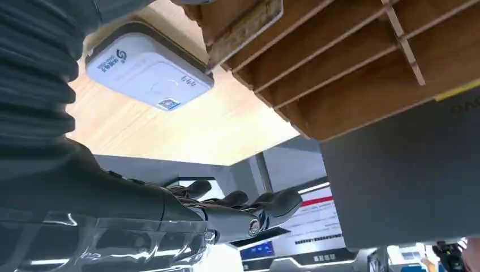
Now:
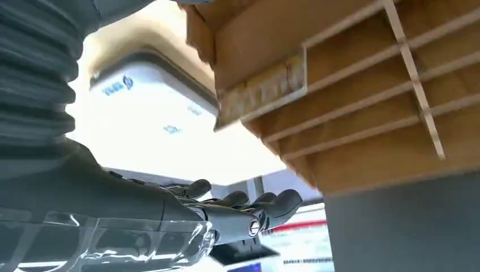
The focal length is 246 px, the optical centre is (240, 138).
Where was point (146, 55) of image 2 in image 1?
[136, 26]
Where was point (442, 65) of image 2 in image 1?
out of view
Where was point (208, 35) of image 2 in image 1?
out of view
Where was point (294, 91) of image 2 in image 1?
[272, 17]
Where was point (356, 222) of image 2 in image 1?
[354, 171]
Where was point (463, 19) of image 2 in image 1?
out of view
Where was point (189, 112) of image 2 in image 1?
[183, 83]
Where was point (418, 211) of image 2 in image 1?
[411, 152]
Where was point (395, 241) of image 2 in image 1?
[392, 182]
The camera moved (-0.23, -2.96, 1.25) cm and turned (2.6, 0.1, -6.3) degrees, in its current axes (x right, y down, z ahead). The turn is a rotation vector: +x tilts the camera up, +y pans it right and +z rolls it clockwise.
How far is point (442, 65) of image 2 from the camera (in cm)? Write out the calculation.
In image 1: out of view, so can't triangulate
Depth ~ 12.5 cm
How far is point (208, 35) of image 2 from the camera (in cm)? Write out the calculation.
In image 1: out of view, so can't triangulate
Depth ~ 17.0 cm
